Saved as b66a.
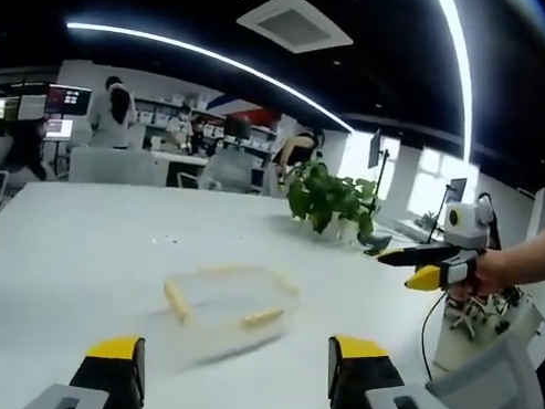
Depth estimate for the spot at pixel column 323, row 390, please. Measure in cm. 22.3 cm
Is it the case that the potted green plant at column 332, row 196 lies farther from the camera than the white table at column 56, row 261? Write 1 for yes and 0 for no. 1
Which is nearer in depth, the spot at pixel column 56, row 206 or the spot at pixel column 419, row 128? the spot at pixel column 56, row 206
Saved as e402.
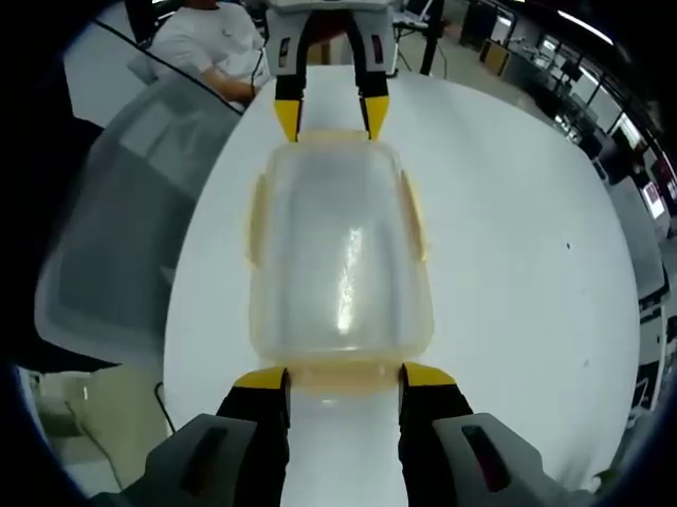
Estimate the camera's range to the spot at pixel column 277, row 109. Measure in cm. 14.7 cm
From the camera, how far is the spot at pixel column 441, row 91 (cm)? 38.3 cm
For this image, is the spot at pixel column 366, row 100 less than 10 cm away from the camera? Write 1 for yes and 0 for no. 0
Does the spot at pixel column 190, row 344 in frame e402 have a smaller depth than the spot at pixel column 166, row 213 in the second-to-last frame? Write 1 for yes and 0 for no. 1
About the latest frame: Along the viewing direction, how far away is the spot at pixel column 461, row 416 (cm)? 5.6 cm
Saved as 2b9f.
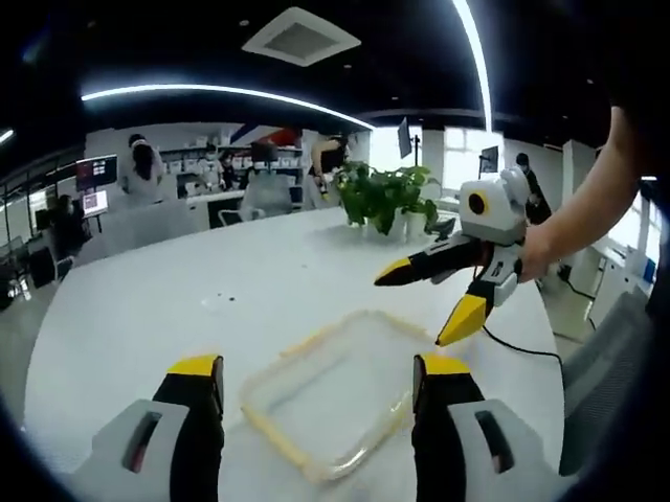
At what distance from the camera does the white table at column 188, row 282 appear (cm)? 43.7 cm
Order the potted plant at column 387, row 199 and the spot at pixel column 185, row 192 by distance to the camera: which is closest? the potted plant at column 387, row 199
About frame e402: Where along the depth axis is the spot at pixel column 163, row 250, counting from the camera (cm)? 22.6 cm
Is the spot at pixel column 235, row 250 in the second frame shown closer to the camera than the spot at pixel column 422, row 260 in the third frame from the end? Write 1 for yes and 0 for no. 1
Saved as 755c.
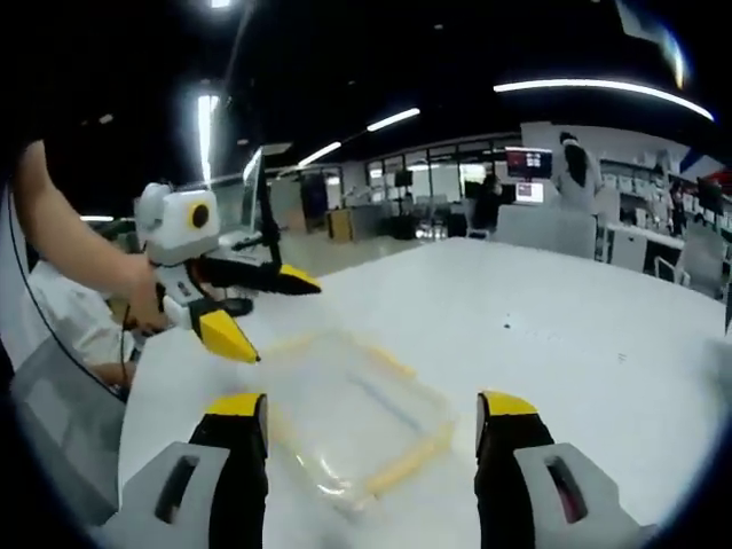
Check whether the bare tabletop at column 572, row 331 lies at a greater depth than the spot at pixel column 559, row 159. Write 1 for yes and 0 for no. 0
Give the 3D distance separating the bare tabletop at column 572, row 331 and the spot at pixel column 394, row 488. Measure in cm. 35.3 cm
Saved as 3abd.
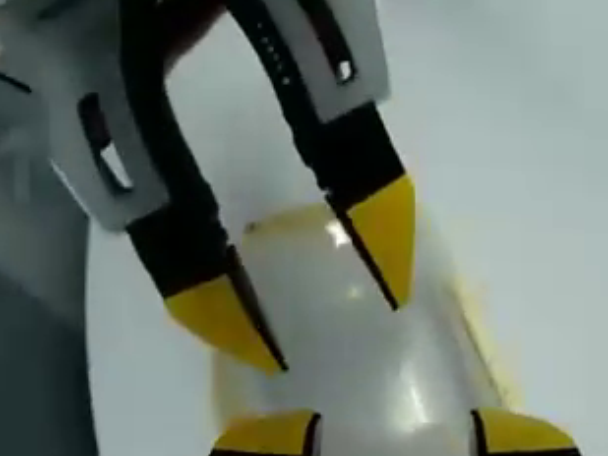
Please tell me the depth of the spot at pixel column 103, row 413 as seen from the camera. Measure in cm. 24.6 cm
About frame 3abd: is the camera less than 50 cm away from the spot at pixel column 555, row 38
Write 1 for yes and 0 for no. 1
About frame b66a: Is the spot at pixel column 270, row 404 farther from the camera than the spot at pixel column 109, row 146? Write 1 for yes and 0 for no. 0
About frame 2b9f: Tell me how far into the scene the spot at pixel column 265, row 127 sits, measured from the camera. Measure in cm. 471.7 cm
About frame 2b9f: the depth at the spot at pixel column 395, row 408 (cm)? 18.8 cm
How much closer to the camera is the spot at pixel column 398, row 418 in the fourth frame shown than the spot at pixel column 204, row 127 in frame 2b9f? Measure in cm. 372.9 cm
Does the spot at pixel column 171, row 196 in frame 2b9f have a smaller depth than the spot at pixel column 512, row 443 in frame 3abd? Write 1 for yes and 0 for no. 0
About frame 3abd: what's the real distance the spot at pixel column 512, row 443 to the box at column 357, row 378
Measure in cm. 15.2 cm
